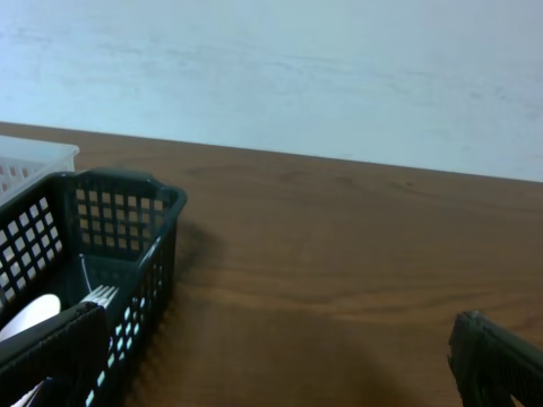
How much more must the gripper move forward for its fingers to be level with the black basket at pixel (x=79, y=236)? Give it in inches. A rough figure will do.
9
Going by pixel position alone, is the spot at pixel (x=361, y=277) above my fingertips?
yes
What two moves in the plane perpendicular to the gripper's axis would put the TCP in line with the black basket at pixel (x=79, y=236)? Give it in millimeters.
left: 183, down: 98
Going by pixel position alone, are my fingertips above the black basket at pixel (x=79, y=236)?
no
